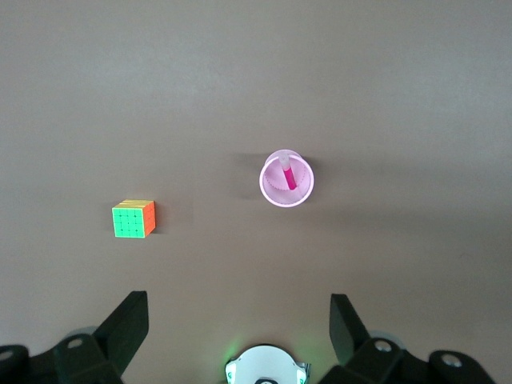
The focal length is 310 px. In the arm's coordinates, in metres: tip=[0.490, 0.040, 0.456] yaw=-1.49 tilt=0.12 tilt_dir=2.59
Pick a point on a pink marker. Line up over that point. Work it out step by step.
Pink marker: at (287, 174)
Spot straight below the gripper: (267, 190)
Error right in the picture ≈ 0.034 m
Error up in the picture ≈ 0.025 m
Picture right, in the arm's axes = (cos(yaw), sin(yaw)) = (cos(-1.49), sin(-1.49)) = (0.081, -0.997)
Picture up, in the arm's axes = (-sin(yaw), cos(yaw)) = (0.997, 0.081)
Move = error right * picture right + error up * picture up = 0.034 * (0.081, -0.997) + 0.025 * (0.997, 0.081) = (0.028, -0.032) m
Target = tip + move = (0.490, 0.040) + (0.028, -0.032) = (0.518, 0.008) m
Length of the move = sqrt(0.028^2 + (-0.032)^2) = 0.043 m
Lined up before moving (within 0.02 m)? 0.043 >= 0.02, so no
